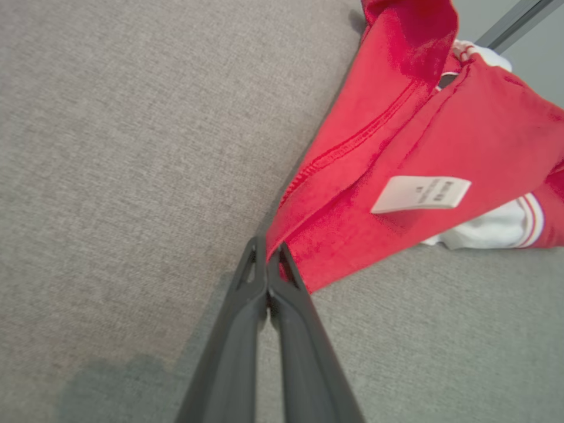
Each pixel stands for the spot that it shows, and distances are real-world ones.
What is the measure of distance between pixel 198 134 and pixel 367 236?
9.9 centimetres

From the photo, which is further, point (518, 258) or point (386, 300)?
point (518, 258)

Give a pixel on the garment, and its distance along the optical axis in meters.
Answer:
(427, 136), 0.184 meters

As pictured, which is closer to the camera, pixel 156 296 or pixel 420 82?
pixel 156 296

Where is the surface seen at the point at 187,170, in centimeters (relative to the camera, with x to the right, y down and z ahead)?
(-4.6, -2.0, 13.8)

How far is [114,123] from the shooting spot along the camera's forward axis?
13.3 cm

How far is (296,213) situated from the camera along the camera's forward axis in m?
0.12

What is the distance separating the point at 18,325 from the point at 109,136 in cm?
8.5

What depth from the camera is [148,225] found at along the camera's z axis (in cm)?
12.3

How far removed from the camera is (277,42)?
0.20m

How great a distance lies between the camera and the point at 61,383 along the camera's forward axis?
0.10 meters

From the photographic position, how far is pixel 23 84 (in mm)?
124

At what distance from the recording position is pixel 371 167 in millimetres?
164

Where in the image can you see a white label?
(422, 192)

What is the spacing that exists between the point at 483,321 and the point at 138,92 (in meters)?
0.24

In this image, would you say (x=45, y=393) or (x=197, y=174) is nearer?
(x=45, y=393)

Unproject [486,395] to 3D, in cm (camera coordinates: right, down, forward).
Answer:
(12.4, 11.2, 16.5)

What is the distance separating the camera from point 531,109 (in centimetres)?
24.2

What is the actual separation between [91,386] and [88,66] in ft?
0.48
